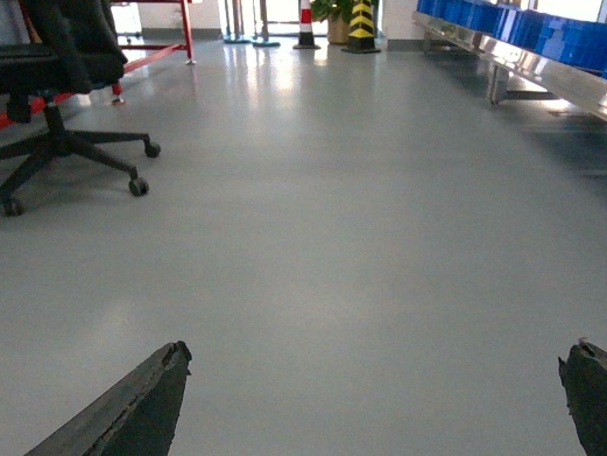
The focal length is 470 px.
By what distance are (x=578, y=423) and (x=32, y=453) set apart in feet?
0.32

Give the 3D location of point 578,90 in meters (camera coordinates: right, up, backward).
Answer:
(0.899, 0.451, -1.491)

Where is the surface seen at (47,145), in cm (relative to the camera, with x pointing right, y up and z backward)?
(-86.1, 27.8, -163.5)

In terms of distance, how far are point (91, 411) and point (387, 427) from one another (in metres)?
0.76

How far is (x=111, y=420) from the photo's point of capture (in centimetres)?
7.6

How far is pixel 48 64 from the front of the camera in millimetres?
1382

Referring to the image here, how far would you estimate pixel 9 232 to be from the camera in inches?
55.13

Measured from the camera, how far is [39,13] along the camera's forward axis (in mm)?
1392

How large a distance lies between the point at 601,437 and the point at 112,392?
0.09 metres

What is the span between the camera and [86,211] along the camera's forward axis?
1517mm

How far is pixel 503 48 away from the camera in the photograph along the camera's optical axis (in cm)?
210.7

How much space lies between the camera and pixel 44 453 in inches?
2.79

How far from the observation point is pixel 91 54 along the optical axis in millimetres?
1488

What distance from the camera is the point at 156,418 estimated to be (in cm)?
8.8

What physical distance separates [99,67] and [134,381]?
1621 mm

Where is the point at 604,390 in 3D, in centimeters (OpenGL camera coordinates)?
(5.5, -2.9, -8.0)
